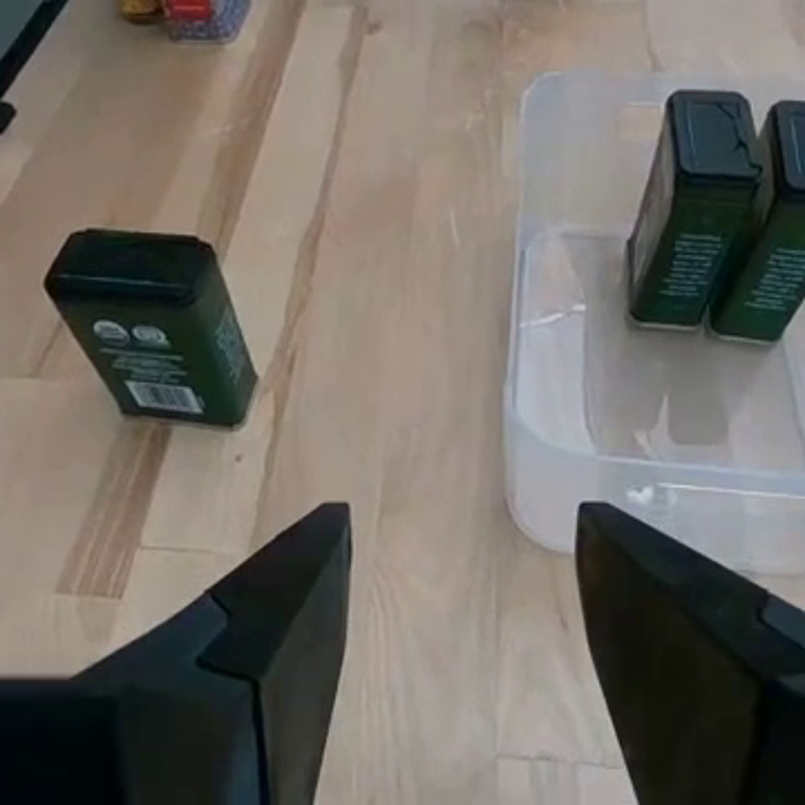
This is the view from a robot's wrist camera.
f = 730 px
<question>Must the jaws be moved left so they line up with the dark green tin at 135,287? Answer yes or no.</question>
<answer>yes</answer>
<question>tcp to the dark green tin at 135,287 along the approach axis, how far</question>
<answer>15.1 centimeters</answer>
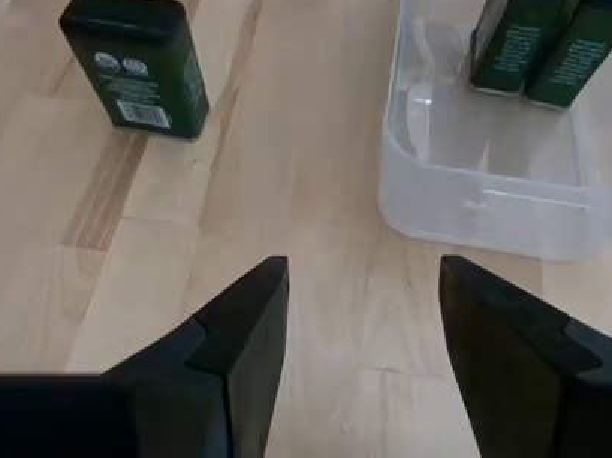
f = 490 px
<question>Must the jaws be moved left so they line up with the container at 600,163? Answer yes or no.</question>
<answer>no</answer>
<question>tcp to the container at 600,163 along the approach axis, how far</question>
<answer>18.9 centimeters</answer>
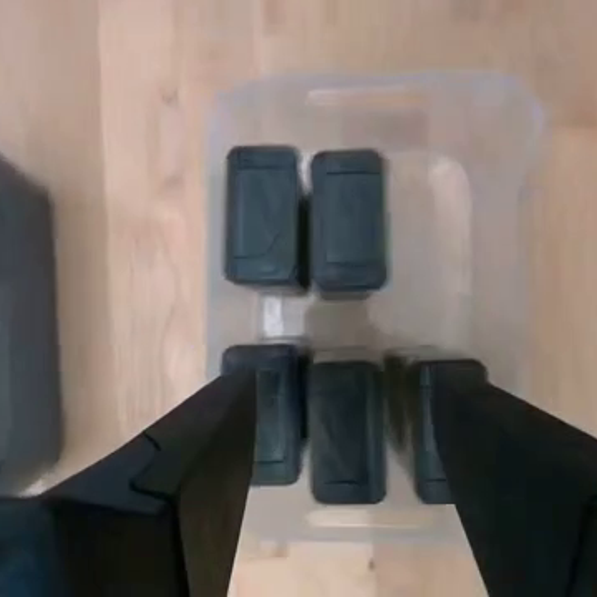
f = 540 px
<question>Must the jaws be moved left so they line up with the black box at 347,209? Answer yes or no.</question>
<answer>no</answer>
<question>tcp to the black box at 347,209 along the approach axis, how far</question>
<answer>12.0 centimeters</answer>
